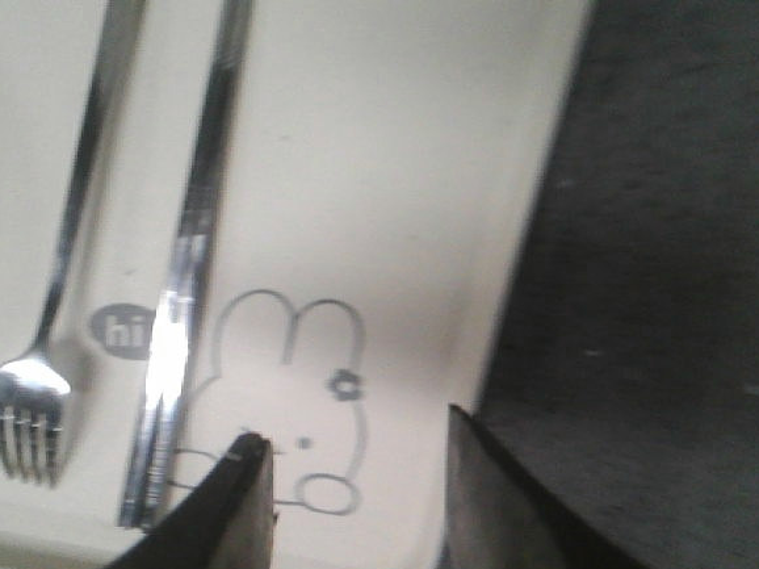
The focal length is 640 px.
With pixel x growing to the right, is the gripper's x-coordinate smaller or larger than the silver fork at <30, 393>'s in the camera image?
larger
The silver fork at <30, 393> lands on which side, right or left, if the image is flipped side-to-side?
right
